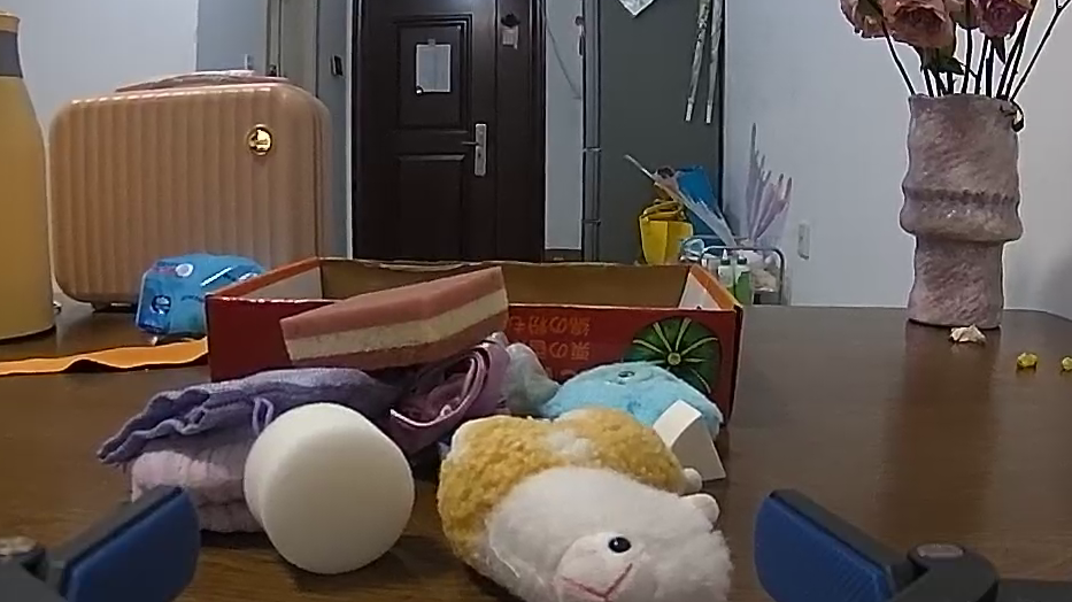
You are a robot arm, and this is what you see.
the plush sheep is the destination; in depth from the camera, the red box seen at x=573, y=339 goes closer
The depth of the layered sponge relative to the plush sheep, from the camera's perspective: farther.
If the red box seen at x=573, y=339 were picked up and set down at the layered sponge, it would have traveled across the image to the left.
